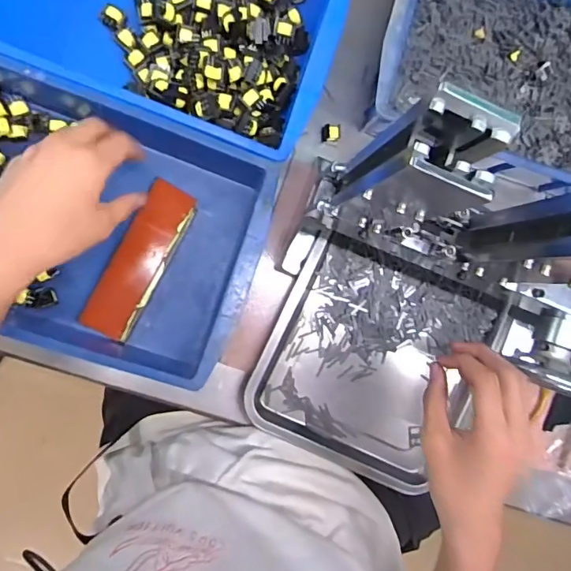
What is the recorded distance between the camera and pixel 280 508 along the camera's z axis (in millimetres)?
483

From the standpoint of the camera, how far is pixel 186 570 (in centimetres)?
32.2

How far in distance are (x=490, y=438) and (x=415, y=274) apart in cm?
24.1

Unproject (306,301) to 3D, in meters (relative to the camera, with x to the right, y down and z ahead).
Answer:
(0.024, 0.019, 0.559)

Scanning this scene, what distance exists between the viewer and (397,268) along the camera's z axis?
0.567 metres

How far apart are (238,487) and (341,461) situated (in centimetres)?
13.2

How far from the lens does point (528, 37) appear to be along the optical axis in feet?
1.813

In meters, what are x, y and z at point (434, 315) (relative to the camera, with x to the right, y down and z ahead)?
(0.177, 0.036, 0.569)

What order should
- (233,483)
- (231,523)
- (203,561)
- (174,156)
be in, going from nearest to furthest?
(203,561) < (231,523) < (233,483) < (174,156)

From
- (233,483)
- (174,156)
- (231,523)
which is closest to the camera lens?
(231,523)

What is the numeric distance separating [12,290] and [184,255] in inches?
8.73

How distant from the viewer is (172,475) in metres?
0.474

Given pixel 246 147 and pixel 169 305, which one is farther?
pixel 169 305

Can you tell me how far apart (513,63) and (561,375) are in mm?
353

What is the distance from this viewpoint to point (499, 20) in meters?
0.554

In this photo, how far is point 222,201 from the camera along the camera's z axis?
0.547 m

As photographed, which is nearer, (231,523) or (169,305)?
(231,523)

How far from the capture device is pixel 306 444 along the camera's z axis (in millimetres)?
547

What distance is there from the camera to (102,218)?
37.8cm

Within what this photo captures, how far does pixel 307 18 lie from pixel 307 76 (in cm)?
12.8

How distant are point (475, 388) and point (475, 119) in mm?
219

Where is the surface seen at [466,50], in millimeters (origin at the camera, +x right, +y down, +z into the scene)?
(207, -268, 548)

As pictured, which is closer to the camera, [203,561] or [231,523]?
[203,561]
